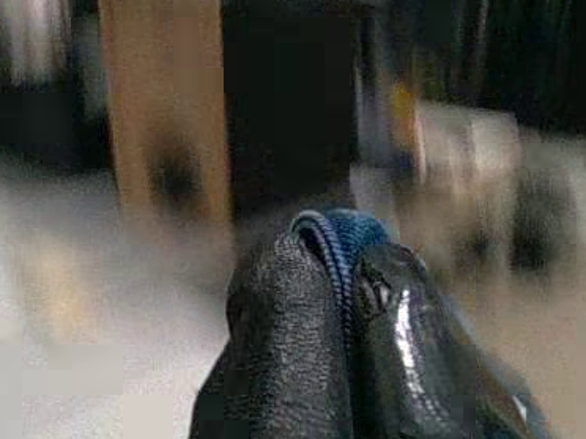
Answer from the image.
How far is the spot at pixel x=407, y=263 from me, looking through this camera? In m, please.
0.081 m
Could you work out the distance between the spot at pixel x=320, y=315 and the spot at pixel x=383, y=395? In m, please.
0.012 m
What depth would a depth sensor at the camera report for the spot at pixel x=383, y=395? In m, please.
0.064 m
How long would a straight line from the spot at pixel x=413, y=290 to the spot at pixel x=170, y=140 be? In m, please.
0.723 m
